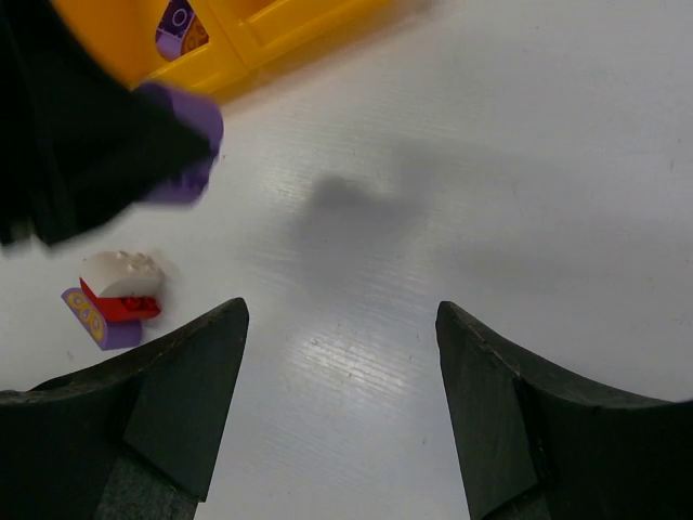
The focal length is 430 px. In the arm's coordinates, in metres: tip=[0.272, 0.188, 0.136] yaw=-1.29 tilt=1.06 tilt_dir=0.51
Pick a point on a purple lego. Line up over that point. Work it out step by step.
Purple lego: pixel (123, 335)
Going straight down, the gripper lands at: (423, 312)
Gap right in the picture: about -0.218 m
Gap up in the picture: about -0.017 m
Picture right, in the arm's axes = (cos(yaw), sin(yaw)) = (cos(-1.29), sin(-1.29)) = (0.277, -0.961)
Picture up, in the arm's axes = (-sin(yaw), cos(yaw)) = (0.961, 0.277)
Move = gap right * picture right + gap up * picture up = -0.218 * (0.277, -0.961) + (-0.017) * (0.961, 0.277) = (-0.077, 0.205) m
Target = tip + move = (0.272, 0.188) + (-0.077, 0.205) = (0.195, 0.393) m
Length of the move = sqrt((-0.077)^2 + 0.205^2) = 0.219 m
Lined up already (within 0.02 m)? 0.219 >= 0.02, so no
